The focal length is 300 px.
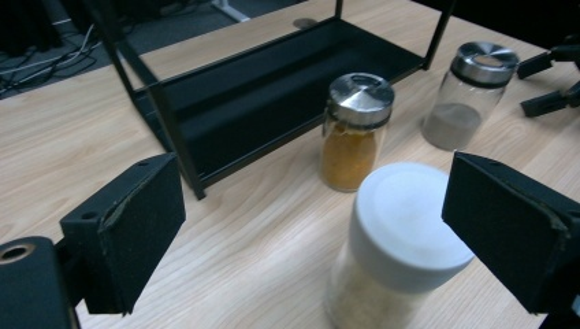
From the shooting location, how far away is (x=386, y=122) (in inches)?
9.80

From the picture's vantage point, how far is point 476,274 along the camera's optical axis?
0.251 metres

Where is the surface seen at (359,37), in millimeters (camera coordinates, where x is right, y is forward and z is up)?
(120, 514, 221)

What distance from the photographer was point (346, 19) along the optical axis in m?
0.588

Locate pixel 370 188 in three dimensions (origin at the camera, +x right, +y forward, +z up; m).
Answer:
(0.037, 0.139, -0.011)

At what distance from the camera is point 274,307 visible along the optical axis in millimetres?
229

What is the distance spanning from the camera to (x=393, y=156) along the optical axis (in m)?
0.336

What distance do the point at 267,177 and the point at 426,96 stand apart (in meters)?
0.259

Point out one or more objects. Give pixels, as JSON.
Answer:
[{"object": "white-lidded glass jar", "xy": [398, 247]}]

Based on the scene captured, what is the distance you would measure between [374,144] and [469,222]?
0.178 metres

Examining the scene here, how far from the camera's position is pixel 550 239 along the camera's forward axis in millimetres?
62

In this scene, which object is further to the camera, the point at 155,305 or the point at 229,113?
the point at 229,113

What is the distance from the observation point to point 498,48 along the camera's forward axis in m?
0.288

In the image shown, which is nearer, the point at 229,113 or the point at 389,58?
the point at 229,113

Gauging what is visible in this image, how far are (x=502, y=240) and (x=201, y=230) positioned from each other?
246 mm

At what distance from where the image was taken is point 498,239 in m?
0.076

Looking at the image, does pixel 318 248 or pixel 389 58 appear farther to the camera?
pixel 389 58

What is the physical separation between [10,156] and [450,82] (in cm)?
48.9
